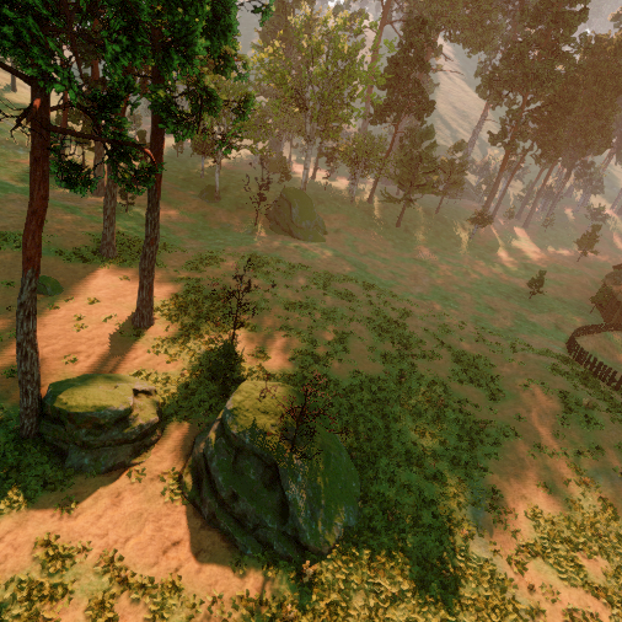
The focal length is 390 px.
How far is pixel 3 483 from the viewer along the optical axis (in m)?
14.7

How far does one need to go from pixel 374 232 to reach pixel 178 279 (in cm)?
3131

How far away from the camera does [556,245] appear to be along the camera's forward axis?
2780 inches

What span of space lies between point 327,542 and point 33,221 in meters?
16.2

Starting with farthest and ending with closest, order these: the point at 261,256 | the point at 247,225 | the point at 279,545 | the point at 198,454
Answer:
the point at 247,225 → the point at 261,256 → the point at 198,454 → the point at 279,545

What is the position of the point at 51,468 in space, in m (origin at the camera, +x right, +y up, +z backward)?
(-10.48, -6.32, -15.72)

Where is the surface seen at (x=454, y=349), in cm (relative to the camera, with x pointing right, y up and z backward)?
(1135, -300, -3217)

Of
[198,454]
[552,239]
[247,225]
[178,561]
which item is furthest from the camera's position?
[552,239]

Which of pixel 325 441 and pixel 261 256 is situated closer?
pixel 325 441

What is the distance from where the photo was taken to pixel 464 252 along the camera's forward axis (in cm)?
5695

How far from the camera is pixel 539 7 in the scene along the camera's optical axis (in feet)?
179

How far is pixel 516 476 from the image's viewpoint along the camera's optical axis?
21778mm

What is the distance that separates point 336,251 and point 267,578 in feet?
119

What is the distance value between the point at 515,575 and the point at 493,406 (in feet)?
37.5

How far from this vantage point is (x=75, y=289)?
26.3 m

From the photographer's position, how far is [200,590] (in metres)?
13.8

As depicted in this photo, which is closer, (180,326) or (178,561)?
(178,561)

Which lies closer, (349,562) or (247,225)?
(349,562)

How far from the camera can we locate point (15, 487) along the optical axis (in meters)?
14.7

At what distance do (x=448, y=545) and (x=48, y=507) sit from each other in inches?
629

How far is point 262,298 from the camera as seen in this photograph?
3190 centimetres

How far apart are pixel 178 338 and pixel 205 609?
1499 cm

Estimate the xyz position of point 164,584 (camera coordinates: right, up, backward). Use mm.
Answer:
(-4972, -9157, -13542)
